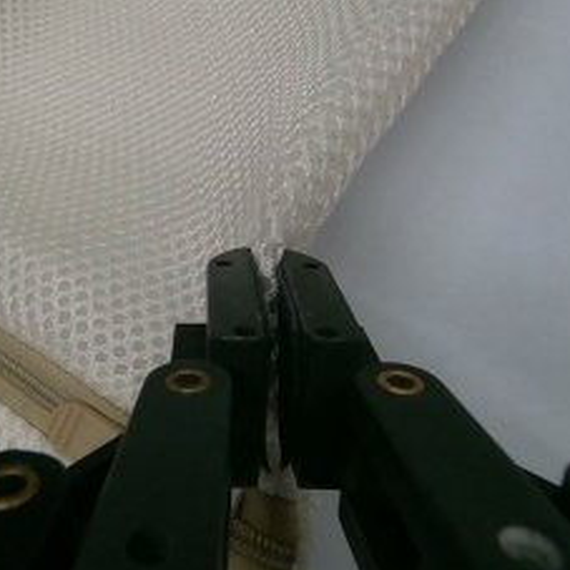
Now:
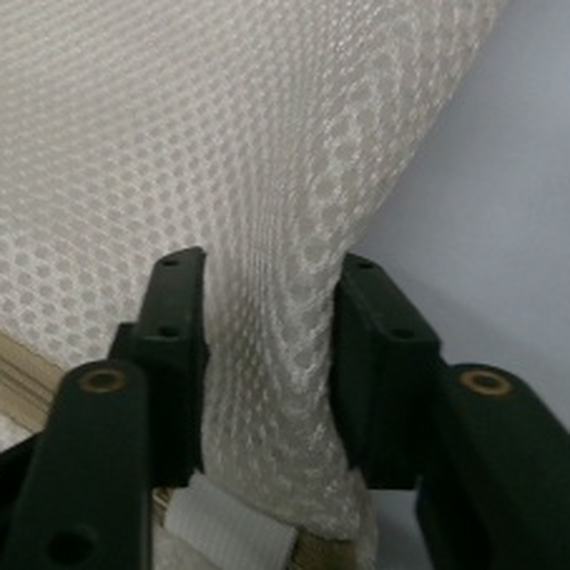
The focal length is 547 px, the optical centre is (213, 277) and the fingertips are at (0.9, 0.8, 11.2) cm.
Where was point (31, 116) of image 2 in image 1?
[46, 167]
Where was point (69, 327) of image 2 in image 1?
[80, 334]
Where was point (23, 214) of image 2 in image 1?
[39, 234]
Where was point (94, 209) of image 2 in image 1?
[99, 231]
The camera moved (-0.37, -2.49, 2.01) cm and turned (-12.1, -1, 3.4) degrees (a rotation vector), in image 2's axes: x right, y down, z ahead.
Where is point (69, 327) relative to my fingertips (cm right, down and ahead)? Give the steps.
Match in image 1: (80, 334)
Lens distortion: small
With the camera's turn undone = (80, 334) rotated by (12.1, 1, -3.4) degrees = (90, 226)
Parallax in y = 226 - 327 = -101 px
Pixels from centre = 226 - 277 = -51 px
Depth = (focal length * move down - pixels from centre * move ahead) / parallax = (547 * (-2.49) - (-51) * 2.01) / (-101) = (-1362.03 - (-102.51)) / (-101) = -1259.52 / (-101) = 12.5 cm
Right of the camera = (x - centre x) * depth / focal length = (69 - 213) * 12.5 / 547 = -3.3 cm
Down from the camera = (y - centre y) * depth / focal length = (327 - 277) * 12.5 / 547 = 1.1 cm
From the fingertips = (right, down, depth) - fingertips = (-3.3, 1.1, 12.5) - (0.9, 0.8, 11.2) = (-4.2, 0.3, 1.3) cm
Would the fingertips close on that exact spot? maybe
